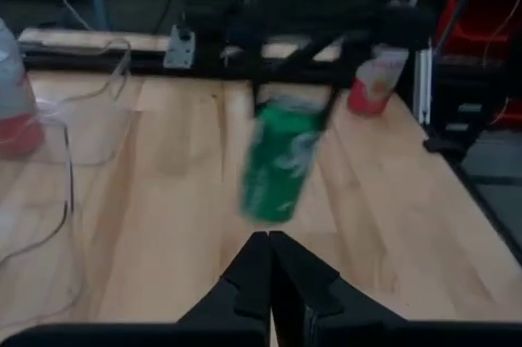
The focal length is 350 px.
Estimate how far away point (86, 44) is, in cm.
69.2
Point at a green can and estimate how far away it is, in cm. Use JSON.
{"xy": [287, 132], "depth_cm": 30.5}
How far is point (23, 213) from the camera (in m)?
0.395
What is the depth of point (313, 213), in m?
0.426
